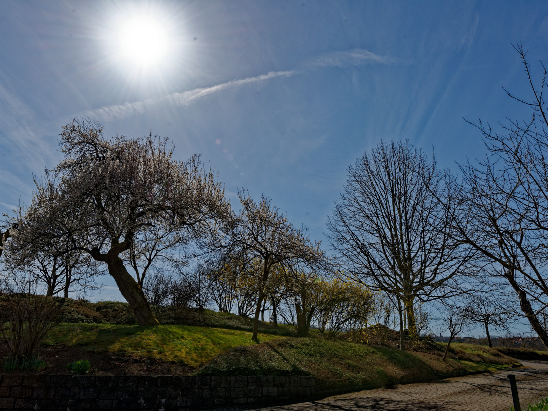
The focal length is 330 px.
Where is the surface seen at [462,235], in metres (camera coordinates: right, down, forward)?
(3.81, 0.61, 6.72)

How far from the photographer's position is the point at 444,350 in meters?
20.5

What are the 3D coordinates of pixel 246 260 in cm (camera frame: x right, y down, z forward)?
(-119, 232, 1371)

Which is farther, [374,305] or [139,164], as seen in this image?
[374,305]

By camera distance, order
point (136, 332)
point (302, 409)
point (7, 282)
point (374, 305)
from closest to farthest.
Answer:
point (302, 409) < point (136, 332) < point (7, 282) < point (374, 305)

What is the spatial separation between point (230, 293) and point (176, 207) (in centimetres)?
1980

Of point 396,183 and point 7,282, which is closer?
point 7,282

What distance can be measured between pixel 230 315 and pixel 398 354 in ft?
31.5

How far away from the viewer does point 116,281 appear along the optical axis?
1292 cm

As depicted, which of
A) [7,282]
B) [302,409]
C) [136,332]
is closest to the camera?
[302,409]

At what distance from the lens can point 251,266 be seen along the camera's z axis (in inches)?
574

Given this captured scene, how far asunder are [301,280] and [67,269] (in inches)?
467

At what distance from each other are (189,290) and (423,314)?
16.9 meters

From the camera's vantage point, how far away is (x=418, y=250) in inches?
612

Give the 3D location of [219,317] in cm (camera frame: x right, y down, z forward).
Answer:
(-303, 616, 1782)

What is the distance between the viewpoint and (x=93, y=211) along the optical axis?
1293cm

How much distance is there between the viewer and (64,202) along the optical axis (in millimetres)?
12776

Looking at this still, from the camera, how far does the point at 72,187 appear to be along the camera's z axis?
1322cm

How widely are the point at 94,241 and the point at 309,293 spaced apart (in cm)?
1011

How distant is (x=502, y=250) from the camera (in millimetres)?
6206

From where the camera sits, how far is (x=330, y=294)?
1842cm

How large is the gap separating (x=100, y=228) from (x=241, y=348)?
748 centimetres

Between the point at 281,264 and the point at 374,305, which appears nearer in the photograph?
the point at 281,264
